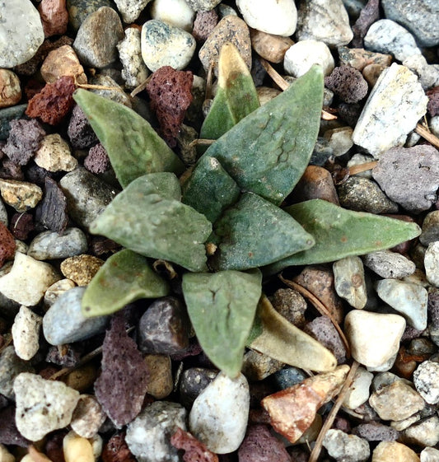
The gray pebble at <42, 405> — how wide is it in reality?
A) 0.013 metres B) 0.027 metres
A) 0.013 metres
would the red lava rock at <170, 100> be more than 0.02 metres across
A) No B) Yes
A) No
The speckled stone at <70, 319> — how wide is it in reality?
0.010 metres
Can I get the width of the smooth round pebble at <221, 413>?
0.012 metres
